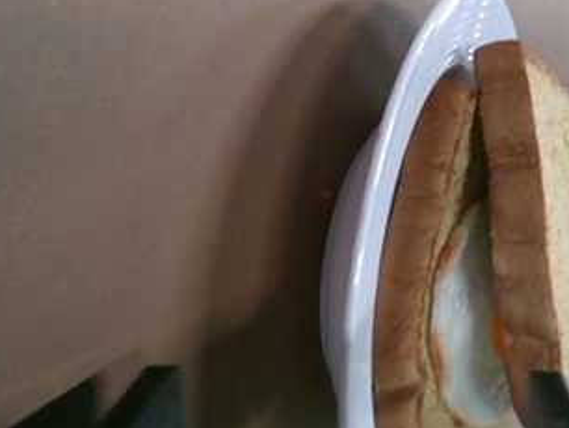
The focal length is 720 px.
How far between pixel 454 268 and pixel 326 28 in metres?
0.094

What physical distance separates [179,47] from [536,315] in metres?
0.146

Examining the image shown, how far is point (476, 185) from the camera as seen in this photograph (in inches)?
10.37

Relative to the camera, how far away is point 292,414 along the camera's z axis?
0.234m

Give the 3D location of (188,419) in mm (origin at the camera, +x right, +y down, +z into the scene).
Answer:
(-22, 50, 186)

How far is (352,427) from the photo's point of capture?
0.187m

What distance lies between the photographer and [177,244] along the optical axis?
0.565 ft

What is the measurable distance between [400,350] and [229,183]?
0.313 ft

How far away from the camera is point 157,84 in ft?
0.521

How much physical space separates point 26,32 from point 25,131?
0.017 m

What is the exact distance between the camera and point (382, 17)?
0.845 ft

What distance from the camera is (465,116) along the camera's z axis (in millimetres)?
242

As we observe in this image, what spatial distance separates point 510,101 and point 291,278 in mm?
96

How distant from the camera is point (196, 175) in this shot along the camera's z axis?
175 mm

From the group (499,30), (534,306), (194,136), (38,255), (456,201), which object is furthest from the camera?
(499,30)

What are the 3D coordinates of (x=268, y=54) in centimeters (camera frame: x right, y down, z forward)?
(-0.4, -4.3, 19.5)

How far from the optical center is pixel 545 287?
231 mm

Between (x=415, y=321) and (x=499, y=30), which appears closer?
(x=415, y=321)

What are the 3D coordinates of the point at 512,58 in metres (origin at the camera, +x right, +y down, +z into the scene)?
(0.078, -0.053, 0.238)

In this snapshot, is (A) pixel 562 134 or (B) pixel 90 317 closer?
(B) pixel 90 317

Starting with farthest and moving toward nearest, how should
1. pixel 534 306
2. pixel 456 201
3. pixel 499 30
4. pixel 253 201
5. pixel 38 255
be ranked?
1. pixel 499 30
2. pixel 456 201
3. pixel 534 306
4. pixel 253 201
5. pixel 38 255

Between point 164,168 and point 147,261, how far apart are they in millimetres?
20

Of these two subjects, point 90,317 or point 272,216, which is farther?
point 272,216
